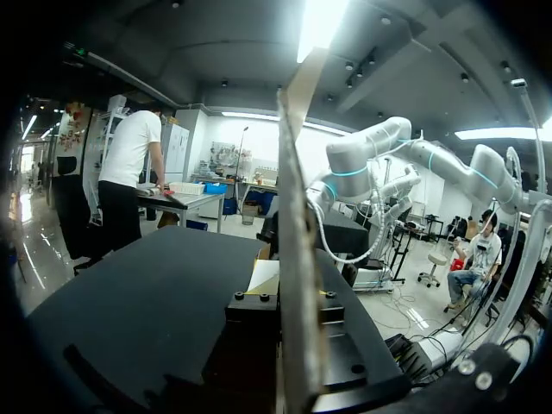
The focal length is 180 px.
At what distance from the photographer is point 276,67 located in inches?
107.21

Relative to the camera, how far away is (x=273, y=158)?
453.1 cm

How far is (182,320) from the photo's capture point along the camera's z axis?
24.6cm

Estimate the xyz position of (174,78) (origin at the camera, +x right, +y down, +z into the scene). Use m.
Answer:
(-2.267, -2.784, 2.458)

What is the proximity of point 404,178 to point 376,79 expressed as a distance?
6.929 ft

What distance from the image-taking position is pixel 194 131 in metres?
3.684

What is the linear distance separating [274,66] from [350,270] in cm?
366.4

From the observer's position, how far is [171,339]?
19.5 cm

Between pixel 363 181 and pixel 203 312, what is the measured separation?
47.8 centimetres

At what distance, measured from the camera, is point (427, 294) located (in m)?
1.548

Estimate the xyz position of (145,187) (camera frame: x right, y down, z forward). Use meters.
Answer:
(-1.264, -0.234, 1.290)

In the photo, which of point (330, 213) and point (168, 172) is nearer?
point (330, 213)

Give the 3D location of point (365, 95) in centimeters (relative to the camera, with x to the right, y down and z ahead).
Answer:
(153.2, -223.0, 265.4)

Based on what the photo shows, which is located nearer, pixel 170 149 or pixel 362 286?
pixel 362 286

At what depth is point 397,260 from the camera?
2473mm

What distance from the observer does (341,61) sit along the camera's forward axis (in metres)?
2.195

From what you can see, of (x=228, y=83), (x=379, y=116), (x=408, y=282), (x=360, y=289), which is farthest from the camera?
(x=379, y=116)

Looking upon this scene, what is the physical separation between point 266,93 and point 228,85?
101.1 cm

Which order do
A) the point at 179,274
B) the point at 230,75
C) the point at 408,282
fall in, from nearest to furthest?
the point at 179,274, the point at 408,282, the point at 230,75

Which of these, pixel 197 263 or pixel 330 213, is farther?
pixel 330 213

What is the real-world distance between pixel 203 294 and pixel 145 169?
3.330 metres

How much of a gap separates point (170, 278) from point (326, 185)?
482 millimetres

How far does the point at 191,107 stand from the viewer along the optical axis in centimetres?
352.4
